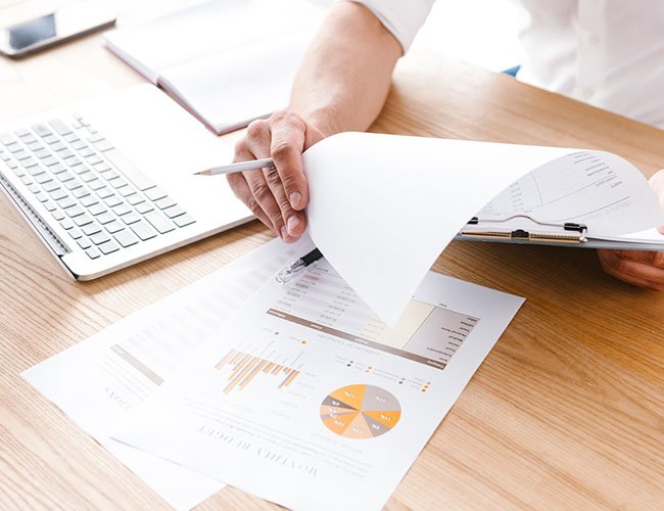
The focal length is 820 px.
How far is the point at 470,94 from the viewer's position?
1.21 m

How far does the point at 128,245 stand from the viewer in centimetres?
92

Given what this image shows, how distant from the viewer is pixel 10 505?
2.12 ft

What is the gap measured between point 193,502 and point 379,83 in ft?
2.34

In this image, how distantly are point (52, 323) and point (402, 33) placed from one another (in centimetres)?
68

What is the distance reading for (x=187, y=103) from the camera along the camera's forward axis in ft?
3.95

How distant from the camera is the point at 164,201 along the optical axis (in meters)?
0.98

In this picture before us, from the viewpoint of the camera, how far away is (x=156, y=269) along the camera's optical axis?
35.5 inches

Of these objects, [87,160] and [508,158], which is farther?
[87,160]

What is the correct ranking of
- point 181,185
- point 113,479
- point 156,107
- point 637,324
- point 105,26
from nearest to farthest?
point 113,479 → point 637,324 → point 181,185 → point 156,107 → point 105,26

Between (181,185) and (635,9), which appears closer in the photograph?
(181,185)

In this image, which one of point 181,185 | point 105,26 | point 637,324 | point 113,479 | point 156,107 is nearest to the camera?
point 113,479

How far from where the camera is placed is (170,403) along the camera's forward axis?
728 mm

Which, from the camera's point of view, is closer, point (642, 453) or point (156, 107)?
point (642, 453)

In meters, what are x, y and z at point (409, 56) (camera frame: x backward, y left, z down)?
(-1.34, -0.13, -0.32)

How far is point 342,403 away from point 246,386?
0.09 meters

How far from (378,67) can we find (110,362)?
618 mm

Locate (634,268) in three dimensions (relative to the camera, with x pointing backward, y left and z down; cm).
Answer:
(-82, -30, 1)

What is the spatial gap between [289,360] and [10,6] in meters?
1.12

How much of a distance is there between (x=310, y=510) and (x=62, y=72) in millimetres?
956

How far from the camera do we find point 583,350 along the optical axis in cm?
77

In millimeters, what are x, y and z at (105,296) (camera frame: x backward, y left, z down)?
(-865, 239, 44)

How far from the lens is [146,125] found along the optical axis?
115 centimetres
